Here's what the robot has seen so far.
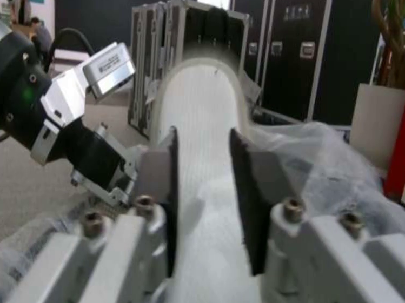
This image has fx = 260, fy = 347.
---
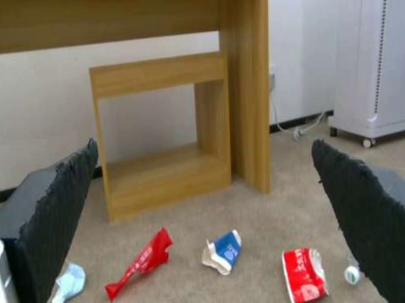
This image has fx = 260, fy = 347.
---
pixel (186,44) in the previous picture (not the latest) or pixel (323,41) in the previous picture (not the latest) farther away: Pixel (323,41) in the previous picture (not the latest)
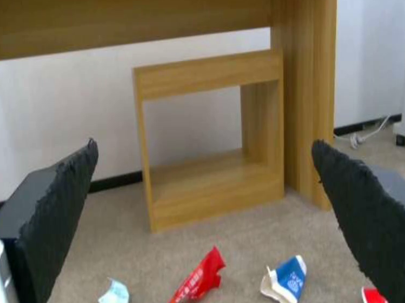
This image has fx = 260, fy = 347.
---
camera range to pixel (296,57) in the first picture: 2.49 m
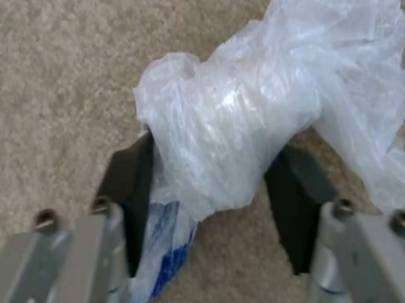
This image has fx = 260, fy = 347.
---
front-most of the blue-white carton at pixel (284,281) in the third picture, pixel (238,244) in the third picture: The blue-white carton at pixel (284,281) in the third picture
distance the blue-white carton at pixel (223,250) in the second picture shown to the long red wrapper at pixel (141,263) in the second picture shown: 0.25 m
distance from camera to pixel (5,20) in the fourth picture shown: 0.18 m
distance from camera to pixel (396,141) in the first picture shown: 1.59 m
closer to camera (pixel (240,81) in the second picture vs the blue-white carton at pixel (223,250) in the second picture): The blue-white carton at pixel (223,250) in the second picture
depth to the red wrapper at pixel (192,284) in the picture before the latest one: 0.69 m
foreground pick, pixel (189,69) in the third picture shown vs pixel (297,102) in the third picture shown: Pixel (189,69) in the third picture shown
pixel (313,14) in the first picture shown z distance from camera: 2.33 m
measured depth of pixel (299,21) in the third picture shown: 1.04 m
